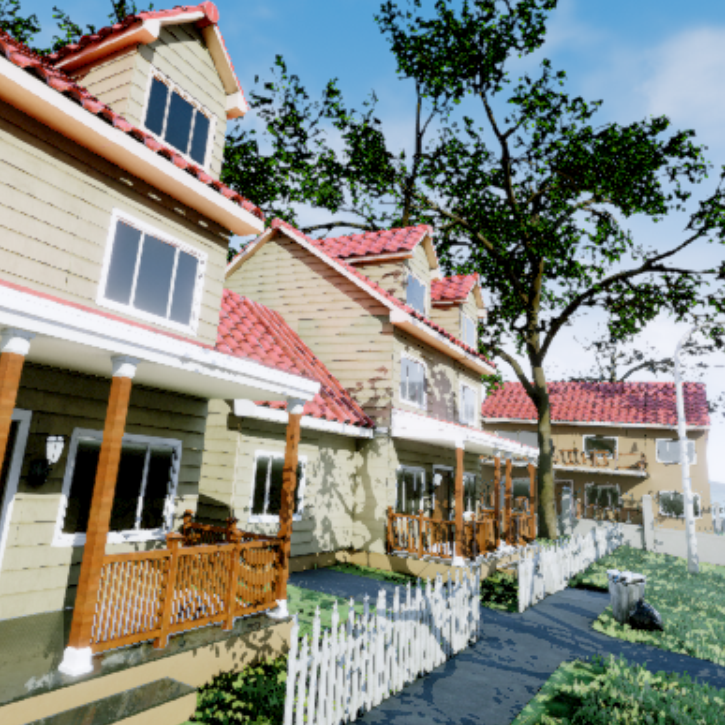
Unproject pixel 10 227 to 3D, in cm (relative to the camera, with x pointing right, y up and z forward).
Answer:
(-409, 156, 637)

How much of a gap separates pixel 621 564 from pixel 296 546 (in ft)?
45.3

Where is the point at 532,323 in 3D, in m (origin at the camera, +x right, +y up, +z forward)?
(8.04, 2.09, 30.24)

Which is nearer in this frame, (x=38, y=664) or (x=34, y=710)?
(x=34, y=710)

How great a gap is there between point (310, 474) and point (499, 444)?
6.07 m

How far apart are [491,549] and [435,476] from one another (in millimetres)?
2353

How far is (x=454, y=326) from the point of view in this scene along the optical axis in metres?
21.4

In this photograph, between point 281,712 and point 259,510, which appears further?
point 259,510

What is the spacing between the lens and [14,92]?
6.09 meters

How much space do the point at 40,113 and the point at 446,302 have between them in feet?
53.9

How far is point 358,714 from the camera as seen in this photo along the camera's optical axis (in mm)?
6600

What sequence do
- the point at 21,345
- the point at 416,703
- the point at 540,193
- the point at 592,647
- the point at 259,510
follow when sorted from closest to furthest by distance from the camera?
the point at 21,345 < the point at 416,703 < the point at 592,647 < the point at 259,510 < the point at 540,193

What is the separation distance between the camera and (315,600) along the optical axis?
36.5ft

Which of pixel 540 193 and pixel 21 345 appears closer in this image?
pixel 21 345

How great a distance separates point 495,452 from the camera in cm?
1799

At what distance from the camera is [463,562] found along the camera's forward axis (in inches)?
599

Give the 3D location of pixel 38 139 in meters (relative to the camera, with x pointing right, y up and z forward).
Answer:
(-3.98, 2.74, 6.67)

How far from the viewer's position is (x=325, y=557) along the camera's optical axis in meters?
14.6

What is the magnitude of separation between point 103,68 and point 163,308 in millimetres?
3841

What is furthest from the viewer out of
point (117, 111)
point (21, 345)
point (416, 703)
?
point (117, 111)

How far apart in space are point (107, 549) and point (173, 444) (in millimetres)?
1689

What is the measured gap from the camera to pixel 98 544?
5.46 metres

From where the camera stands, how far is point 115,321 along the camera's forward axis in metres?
5.35
